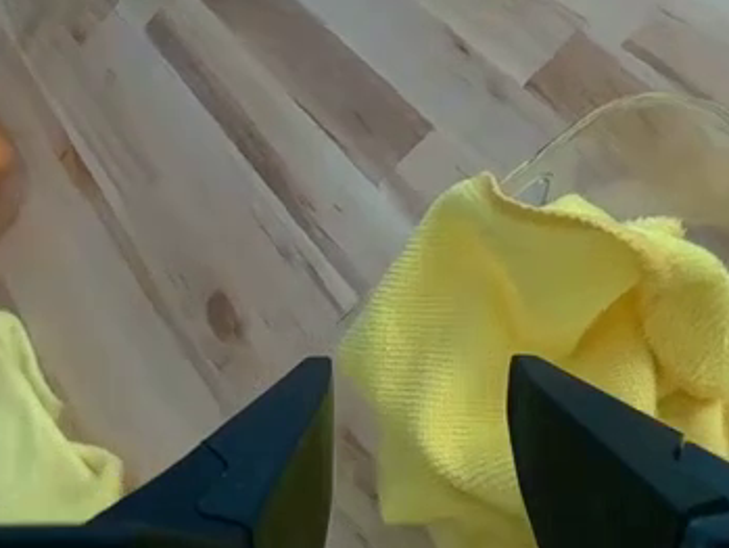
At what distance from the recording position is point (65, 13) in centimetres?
51.7

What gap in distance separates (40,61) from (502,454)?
482mm

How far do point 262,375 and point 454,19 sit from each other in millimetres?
218

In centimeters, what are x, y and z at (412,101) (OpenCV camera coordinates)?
(2.6, -9.3, 36.4)

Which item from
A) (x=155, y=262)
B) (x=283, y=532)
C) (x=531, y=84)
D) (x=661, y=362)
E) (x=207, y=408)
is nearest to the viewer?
(x=283, y=532)

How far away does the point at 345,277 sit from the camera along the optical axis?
35.2 cm

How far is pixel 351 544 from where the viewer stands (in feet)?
1.023

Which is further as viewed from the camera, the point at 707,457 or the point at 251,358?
the point at 251,358

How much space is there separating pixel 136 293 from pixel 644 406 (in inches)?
12.21

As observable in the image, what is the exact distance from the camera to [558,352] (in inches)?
7.84

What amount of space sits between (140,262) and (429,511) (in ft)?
0.871

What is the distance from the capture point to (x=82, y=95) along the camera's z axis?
1.581ft

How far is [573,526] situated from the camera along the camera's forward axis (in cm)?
8.1

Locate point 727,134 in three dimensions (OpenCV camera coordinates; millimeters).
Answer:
(158, -60, 292)

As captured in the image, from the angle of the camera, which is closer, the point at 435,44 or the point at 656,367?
the point at 656,367

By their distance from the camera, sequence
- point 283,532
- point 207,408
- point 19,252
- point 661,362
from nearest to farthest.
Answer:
point 283,532, point 661,362, point 207,408, point 19,252

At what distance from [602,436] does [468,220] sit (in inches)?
4.63

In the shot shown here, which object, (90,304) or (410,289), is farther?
(90,304)

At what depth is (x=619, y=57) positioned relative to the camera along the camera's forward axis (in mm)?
322

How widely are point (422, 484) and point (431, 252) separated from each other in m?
0.074

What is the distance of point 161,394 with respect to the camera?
380 millimetres

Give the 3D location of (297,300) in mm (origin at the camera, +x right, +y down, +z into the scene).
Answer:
(-35, 14, 360)

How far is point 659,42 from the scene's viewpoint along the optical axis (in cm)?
31.6
